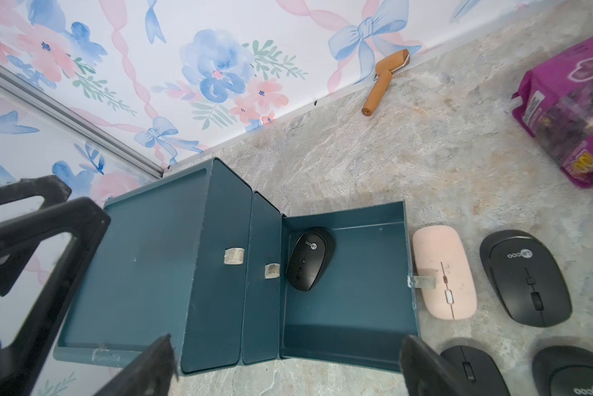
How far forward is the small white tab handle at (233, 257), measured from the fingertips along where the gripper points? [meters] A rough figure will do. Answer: 0.14 meters ahead.
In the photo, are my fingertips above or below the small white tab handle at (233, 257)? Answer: In the photo, the fingertips are below the small white tab handle at (233, 257).
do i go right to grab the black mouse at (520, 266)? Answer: Yes
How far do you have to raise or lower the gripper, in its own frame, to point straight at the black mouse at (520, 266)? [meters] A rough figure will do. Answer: In gripper coordinates, the vertical correction needed to align with the black mouse at (520, 266) is 0.08 meters down.
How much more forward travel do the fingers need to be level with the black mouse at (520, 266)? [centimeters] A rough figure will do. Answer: Approximately 15 centimeters.
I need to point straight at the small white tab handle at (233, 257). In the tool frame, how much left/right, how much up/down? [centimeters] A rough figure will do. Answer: Move the gripper 6 centimeters to the left and 6 centimeters down.
